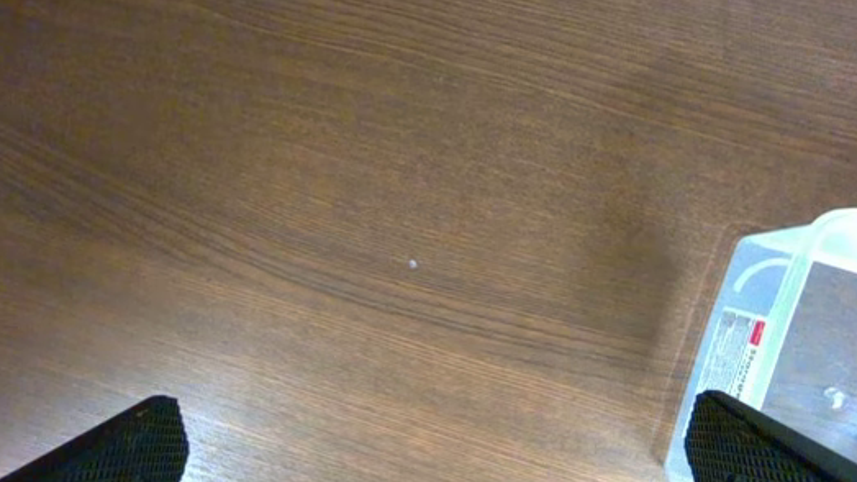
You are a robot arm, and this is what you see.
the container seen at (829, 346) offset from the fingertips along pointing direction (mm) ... 194
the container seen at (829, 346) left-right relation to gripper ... right
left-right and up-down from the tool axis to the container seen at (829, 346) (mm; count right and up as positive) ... [243, -135]
